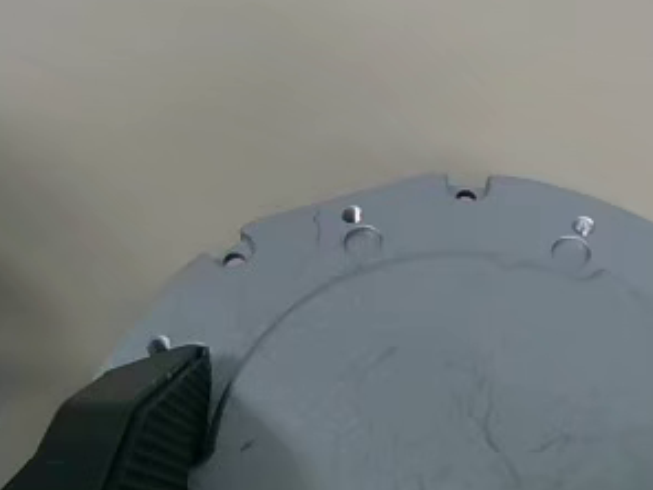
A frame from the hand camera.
Need depth of the lid at (x=462, y=473) from the camera. Tell me briefly.

3.4 inches, roughly.

Please report the distance between the lens and point (x=329, y=272). Tell me briefly.

Depth: 4.0 inches.

Compute the norm of the vector from the lid at (x=462, y=473) to point (x=329, y=272). Tell me briefly.

1.1 inches

how far point (x=501, y=239) from point (x=497, y=323)
Tell me briefly.

It's about 0.5 inches.

quick q: point (x=338, y=285) under 2 inches from the cam? Yes or no?

no

Judging from the image, how far is point (x=301, y=380) from point (x=338, y=285)? Tell me briefly.

Around 0.5 inches.

Tell me the distance from the viewpoint to point (x=497, y=323). Tell me briefly.

3.7 inches from the camera.

